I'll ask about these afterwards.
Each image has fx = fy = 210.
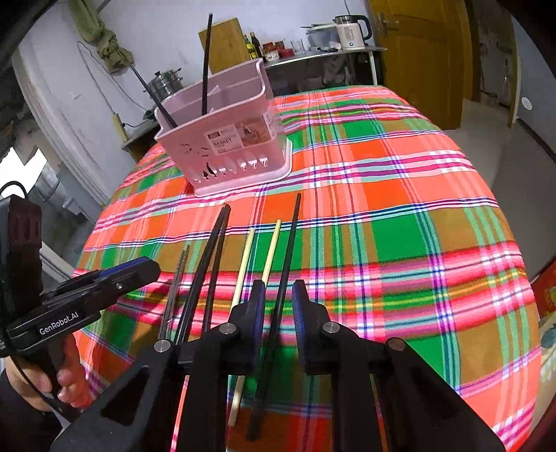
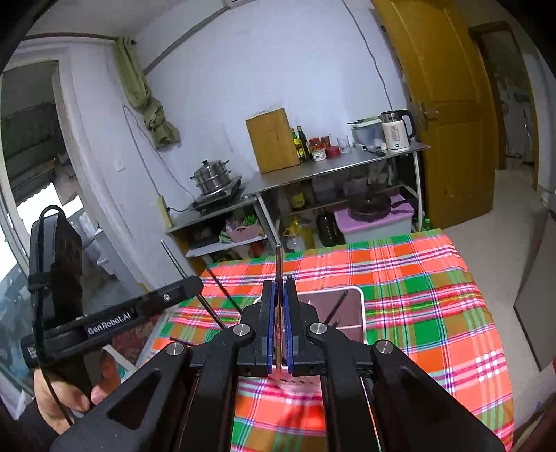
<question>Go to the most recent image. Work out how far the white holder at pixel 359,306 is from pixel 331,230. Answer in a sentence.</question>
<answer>It comes to 152.0 centimeters.</answer>
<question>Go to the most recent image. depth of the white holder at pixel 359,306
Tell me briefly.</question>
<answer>Maybe 24.0 centimeters.</answer>
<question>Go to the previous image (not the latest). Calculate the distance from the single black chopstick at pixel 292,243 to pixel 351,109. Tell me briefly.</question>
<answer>Just about 26.9 centimeters.</answer>
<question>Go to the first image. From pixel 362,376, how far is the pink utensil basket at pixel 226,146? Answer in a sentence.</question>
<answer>The distance is about 24.4 centimeters.</answer>
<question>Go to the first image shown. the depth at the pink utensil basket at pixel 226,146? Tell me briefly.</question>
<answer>About 22.9 centimeters from the camera.</answer>
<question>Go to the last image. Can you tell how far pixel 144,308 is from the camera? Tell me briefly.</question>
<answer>Somewhere near 12.1 centimeters.</answer>
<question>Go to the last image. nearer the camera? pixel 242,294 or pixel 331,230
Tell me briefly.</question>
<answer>Closer: pixel 242,294</answer>
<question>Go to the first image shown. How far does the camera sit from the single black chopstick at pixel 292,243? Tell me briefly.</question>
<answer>Looks like 19.6 centimeters.</answer>
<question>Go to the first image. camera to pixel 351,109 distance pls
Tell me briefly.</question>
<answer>Roughly 30.3 centimeters.</answer>
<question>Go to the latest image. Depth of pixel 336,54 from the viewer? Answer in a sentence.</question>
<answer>I'd say 111.3 centimeters.</answer>
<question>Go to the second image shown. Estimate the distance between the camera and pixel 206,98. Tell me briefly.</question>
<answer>Close to 138.4 centimeters.</answer>
